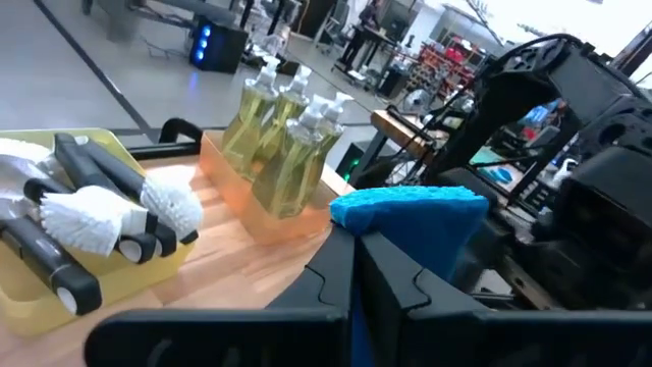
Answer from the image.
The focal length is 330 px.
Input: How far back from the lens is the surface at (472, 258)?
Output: 8.1 in
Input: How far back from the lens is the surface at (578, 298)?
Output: 7.0 in
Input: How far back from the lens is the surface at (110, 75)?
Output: 96.8 in
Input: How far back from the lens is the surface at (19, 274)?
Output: 12.4 in
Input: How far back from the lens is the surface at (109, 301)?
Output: 14.2 in
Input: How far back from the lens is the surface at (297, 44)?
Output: 209.0 in
